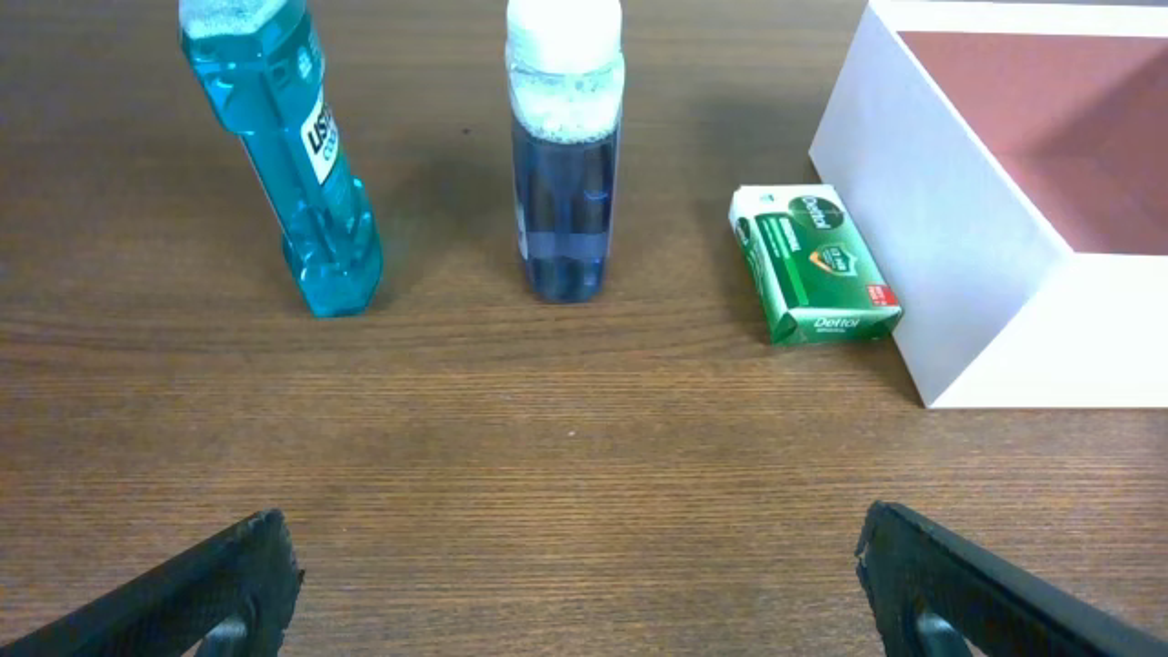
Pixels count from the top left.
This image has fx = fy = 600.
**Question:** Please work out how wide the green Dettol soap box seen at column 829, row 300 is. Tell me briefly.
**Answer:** Best guess: 5.6 centimeters.

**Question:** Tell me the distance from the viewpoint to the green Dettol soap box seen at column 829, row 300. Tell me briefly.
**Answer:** That's 26.3 centimeters.

